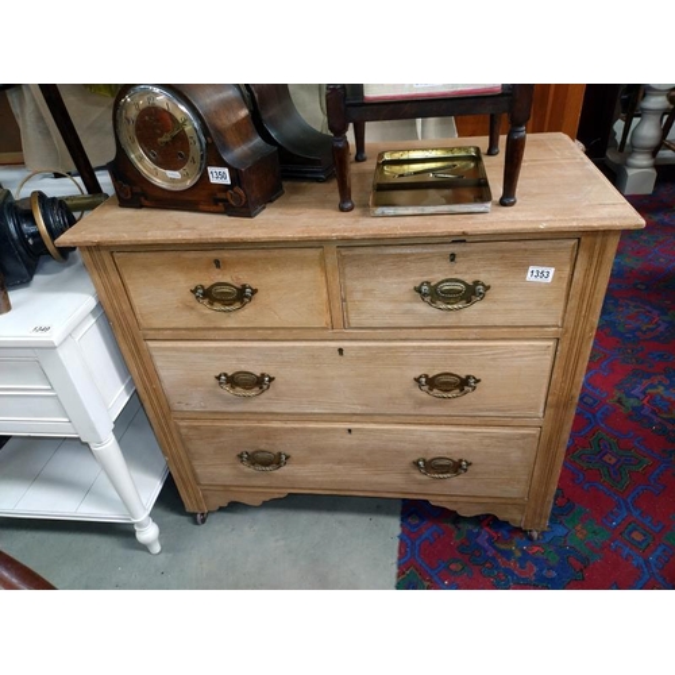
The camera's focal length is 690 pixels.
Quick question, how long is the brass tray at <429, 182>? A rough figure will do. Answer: It's about 19 cm long.
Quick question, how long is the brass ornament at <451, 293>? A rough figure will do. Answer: It's about 12 cm long.
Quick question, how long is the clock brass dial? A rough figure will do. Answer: It's about 19 cm long.
